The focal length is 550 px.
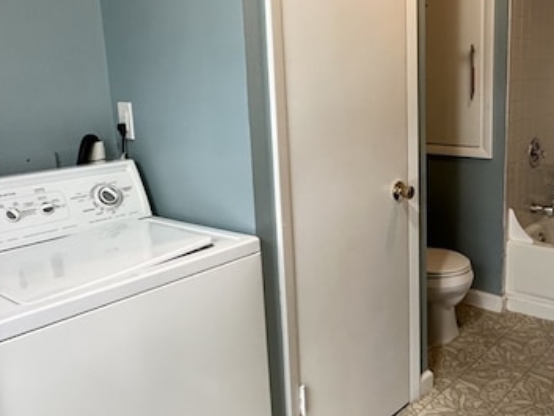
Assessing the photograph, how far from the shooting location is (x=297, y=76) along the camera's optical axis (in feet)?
5.14

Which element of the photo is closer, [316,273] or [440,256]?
[316,273]

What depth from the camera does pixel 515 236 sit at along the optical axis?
2.86 m

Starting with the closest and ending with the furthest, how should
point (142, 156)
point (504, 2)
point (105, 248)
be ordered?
point (105, 248) < point (142, 156) < point (504, 2)

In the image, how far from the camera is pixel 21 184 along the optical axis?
1619mm

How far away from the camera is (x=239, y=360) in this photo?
4.91 ft

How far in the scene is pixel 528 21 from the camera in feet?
8.96

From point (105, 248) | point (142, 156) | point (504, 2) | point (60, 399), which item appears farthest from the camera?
point (504, 2)

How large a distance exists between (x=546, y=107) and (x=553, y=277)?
3.47 ft

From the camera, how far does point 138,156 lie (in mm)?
1873

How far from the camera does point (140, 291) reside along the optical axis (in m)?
1.27

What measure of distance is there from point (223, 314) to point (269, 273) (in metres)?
0.22

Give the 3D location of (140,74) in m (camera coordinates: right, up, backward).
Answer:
(-0.43, 0.43, -1.78)

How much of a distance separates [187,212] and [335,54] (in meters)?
0.67

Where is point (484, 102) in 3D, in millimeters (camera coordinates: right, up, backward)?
(1081, 548, -2692)

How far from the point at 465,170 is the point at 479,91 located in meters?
0.44

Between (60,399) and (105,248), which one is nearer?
(60,399)

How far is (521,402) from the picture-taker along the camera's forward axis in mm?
2133

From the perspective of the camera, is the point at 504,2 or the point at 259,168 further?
the point at 504,2

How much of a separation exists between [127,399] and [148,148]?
82 cm

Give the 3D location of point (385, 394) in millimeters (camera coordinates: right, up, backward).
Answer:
(416, -702, -2093)

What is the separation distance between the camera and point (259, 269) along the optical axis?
1.51 meters

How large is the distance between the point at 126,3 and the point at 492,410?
6.51 feet
